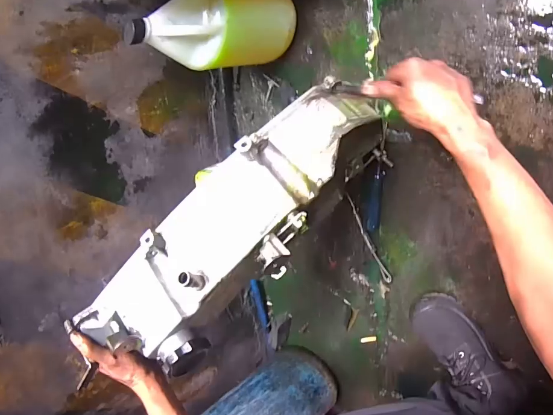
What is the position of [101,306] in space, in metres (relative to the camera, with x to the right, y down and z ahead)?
(-0.231, 0.116, 0.432)

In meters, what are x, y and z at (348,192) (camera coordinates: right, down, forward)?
(0.127, -0.027, 0.657)

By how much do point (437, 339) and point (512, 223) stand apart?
358 mm

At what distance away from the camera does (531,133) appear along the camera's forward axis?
15.86 inches

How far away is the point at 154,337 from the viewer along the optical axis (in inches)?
15.75

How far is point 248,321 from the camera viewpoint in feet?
3.167

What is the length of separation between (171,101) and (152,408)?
22.06 inches

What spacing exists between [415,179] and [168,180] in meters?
0.485

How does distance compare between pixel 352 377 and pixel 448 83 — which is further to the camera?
pixel 352 377

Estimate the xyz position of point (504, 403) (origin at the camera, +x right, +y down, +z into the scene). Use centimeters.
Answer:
(35.3, 31.1, 45.1)

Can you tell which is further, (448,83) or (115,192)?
(115,192)

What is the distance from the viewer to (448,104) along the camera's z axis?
1.082 ft

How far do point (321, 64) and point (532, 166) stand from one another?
1.257 ft

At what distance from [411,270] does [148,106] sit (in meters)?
0.585

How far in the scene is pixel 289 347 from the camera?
3.202ft

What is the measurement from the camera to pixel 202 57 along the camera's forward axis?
54.6 centimetres

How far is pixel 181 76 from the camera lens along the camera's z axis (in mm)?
730

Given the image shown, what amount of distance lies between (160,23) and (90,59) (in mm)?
175

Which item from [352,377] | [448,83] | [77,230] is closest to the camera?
[448,83]

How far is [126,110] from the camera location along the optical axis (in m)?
0.656

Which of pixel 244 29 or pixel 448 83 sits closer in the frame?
pixel 448 83

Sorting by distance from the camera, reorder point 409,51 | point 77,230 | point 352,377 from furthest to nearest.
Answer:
point 352,377 > point 77,230 > point 409,51

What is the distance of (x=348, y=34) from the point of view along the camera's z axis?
0.556m
